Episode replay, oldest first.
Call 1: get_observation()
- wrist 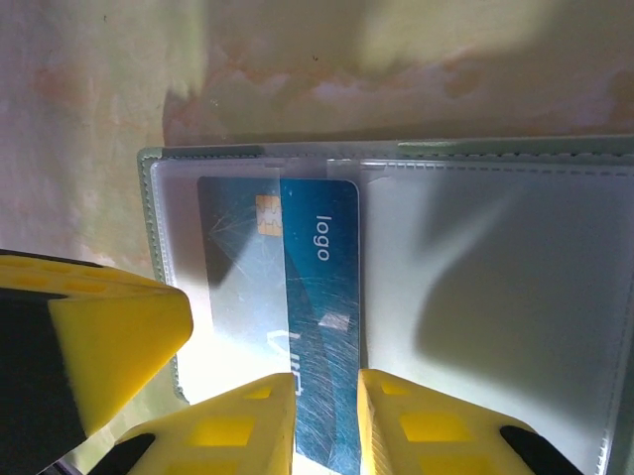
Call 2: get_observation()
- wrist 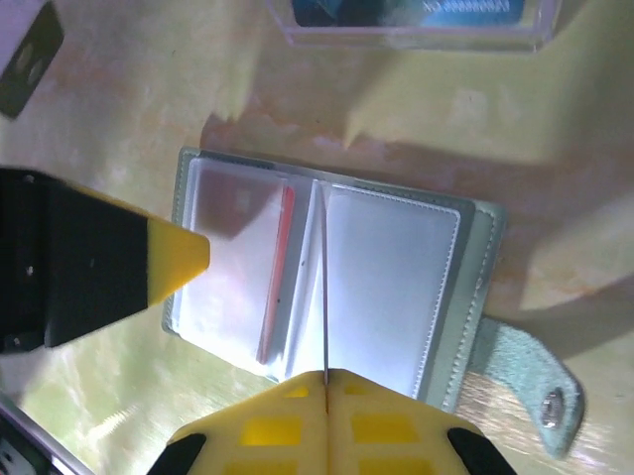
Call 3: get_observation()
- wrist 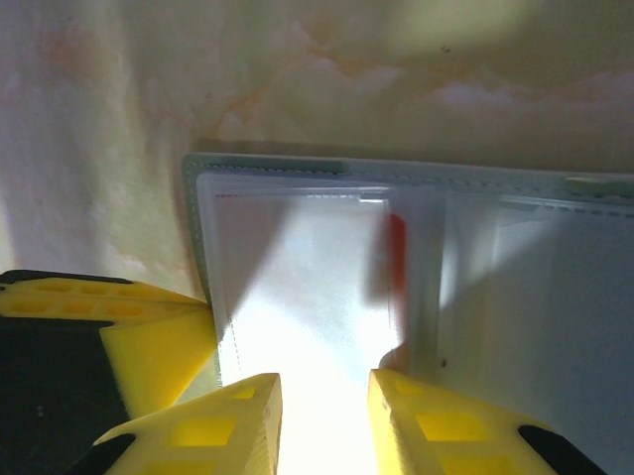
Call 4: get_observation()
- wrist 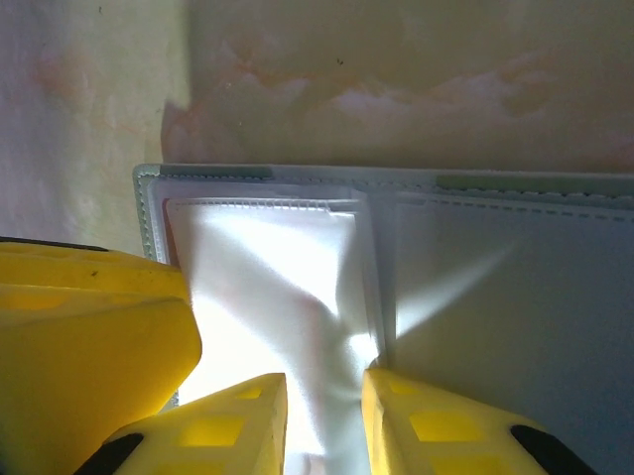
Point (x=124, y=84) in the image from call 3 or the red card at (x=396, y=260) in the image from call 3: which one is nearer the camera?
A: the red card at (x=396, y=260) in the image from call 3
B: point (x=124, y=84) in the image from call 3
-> A
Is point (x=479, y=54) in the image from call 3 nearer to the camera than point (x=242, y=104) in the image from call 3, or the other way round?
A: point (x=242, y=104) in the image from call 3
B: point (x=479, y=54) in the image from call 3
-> B
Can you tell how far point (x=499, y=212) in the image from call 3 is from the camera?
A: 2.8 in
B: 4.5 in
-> A
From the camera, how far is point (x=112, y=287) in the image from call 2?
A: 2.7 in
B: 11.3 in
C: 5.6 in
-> C
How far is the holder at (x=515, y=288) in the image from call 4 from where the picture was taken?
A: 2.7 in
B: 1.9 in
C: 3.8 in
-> A
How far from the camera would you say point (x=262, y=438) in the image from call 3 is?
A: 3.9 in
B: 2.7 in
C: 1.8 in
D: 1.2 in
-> B
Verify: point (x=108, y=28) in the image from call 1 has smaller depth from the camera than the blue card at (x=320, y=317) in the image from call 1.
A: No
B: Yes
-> A
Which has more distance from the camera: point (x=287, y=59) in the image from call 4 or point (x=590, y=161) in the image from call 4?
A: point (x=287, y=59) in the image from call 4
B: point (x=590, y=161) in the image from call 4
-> A
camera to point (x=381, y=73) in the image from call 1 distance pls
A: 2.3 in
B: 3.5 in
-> B
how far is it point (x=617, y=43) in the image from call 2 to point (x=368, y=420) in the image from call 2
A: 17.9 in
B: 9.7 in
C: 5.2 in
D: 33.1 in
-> C
